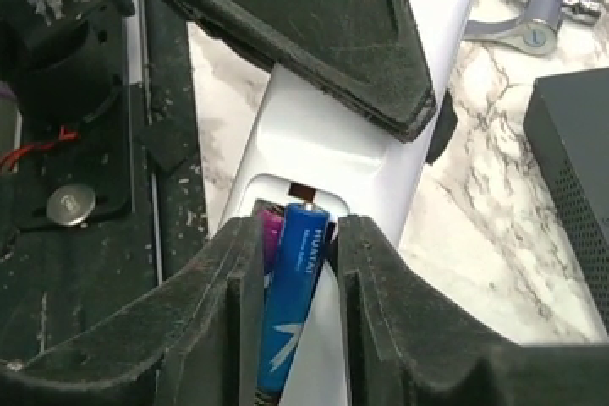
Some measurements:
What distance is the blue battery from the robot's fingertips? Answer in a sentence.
From the end effector fingertips to the blue battery it is 0.2 inches.
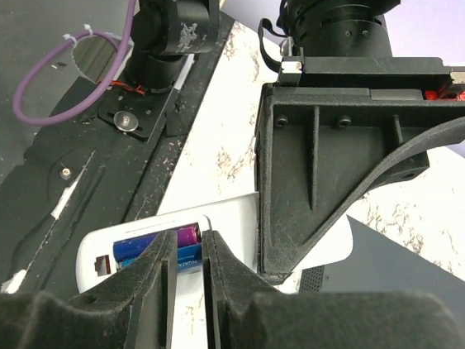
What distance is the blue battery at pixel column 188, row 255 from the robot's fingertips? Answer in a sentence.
From the end effector fingertips to the blue battery at pixel column 188, row 255 it is 0.4 inches.
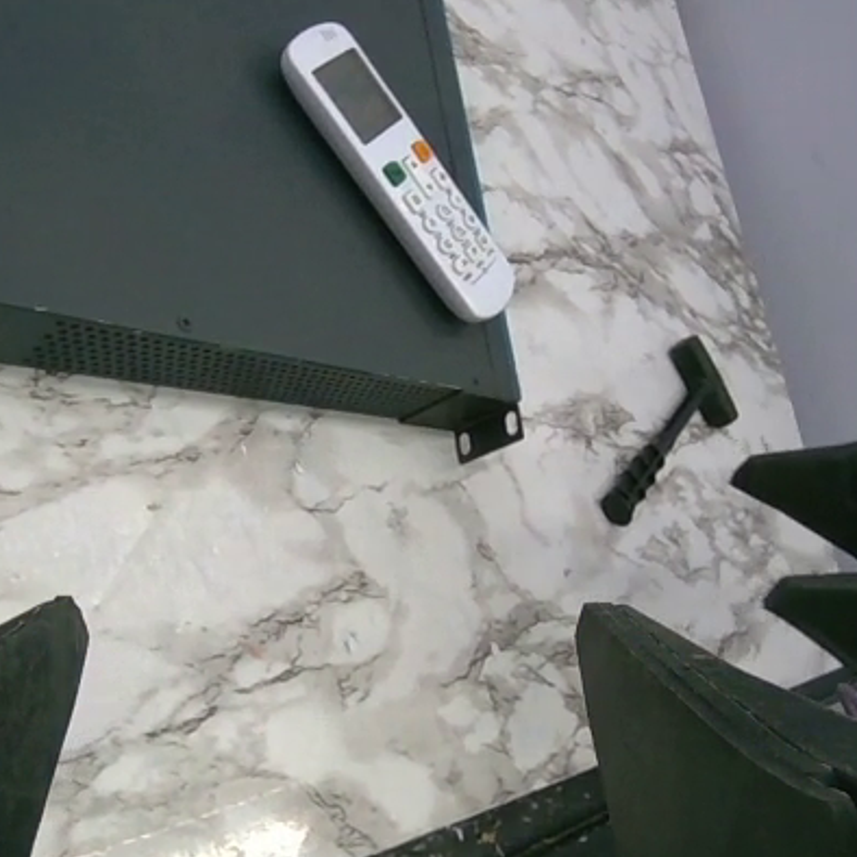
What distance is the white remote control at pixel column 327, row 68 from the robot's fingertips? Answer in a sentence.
From the end effector fingertips to the white remote control it is 11.7 inches.
